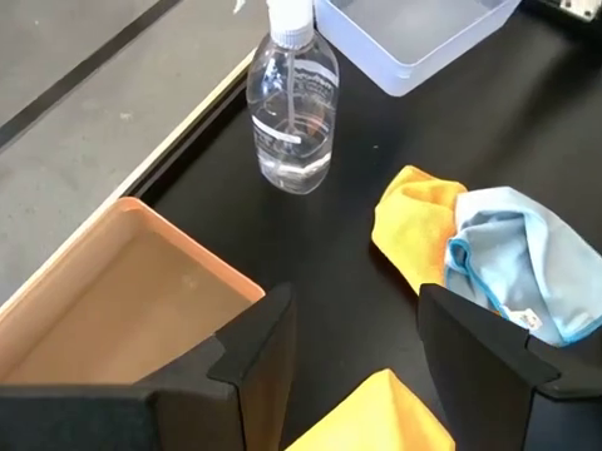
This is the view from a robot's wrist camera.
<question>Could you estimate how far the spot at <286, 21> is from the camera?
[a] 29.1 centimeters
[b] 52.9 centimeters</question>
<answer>a</answer>
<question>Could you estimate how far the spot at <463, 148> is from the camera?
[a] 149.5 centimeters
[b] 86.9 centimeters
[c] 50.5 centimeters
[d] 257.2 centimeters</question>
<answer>c</answer>
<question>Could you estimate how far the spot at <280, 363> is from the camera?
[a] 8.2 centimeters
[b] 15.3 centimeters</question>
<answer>a</answer>
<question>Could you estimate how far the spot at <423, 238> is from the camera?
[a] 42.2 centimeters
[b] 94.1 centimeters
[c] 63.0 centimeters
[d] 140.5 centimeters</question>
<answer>a</answer>
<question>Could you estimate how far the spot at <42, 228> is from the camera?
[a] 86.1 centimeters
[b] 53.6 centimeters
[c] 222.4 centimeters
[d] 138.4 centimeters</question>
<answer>d</answer>
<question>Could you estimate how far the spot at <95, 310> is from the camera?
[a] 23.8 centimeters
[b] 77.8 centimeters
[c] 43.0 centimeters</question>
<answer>c</answer>
